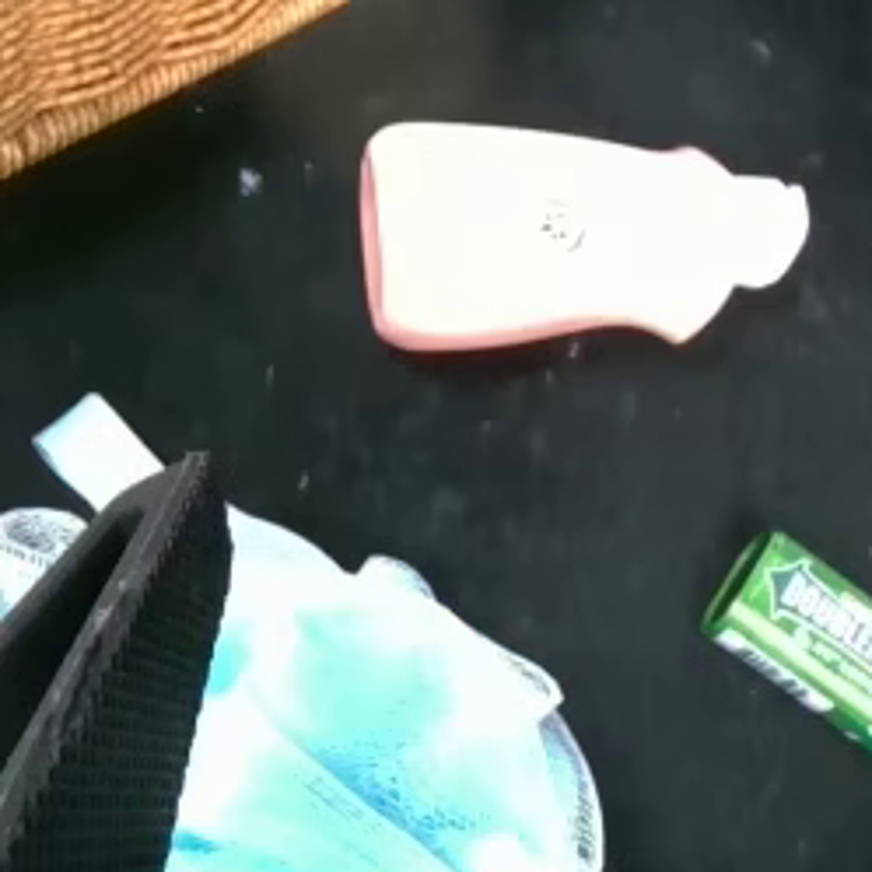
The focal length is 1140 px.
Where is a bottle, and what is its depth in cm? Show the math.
Position in the image: (548, 236)
Edges: (584, 138), (584, 327)
Span in the image = 327 - 138 = 189 px
Actual span ~ 4.6 cm
Depth = focal length * actual span / span in the image = 1140 * 4.6 / 189 = 27.7 cm
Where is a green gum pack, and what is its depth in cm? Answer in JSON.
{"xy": [796, 621], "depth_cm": 26.9}
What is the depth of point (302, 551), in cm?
19.2
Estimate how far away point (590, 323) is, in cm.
27.9
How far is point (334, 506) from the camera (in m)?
0.26
